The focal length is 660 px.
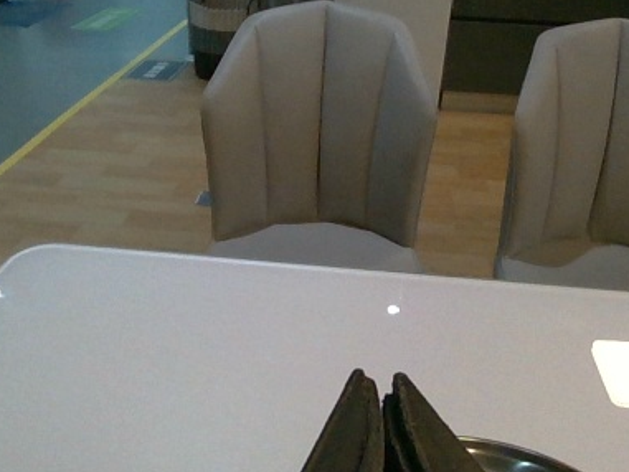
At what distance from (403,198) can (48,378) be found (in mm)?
888

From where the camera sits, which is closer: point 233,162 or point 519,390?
point 519,390

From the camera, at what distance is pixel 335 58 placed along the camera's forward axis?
133.9cm

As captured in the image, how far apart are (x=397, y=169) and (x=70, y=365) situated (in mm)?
864

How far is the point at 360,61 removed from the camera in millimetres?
1316

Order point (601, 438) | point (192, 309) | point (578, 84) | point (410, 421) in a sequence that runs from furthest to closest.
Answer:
point (578, 84)
point (192, 309)
point (601, 438)
point (410, 421)

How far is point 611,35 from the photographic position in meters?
1.251

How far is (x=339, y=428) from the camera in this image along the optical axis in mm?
84

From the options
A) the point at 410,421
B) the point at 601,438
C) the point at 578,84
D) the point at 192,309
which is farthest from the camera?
the point at 578,84

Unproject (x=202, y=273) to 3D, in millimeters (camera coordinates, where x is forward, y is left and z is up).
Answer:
(788, 134, -45)

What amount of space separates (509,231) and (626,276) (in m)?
0.251

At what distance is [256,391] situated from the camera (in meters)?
0.613

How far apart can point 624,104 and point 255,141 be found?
743 millimetres

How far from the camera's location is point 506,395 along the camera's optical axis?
61.5 centimetres

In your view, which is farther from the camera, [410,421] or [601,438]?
[601,438]

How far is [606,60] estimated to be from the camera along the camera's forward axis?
1.262 meters

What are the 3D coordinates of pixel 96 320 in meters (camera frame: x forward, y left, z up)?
(0.704, 0.233, -0.091)

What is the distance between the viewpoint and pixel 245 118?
1.359 m

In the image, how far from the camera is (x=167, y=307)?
0.727 metres

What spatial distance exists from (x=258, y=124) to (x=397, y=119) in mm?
291

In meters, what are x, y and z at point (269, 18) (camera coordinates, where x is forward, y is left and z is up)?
(1.321, 0.089, 0.431)

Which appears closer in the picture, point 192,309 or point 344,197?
point 192,309

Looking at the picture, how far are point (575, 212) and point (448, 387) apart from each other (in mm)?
902
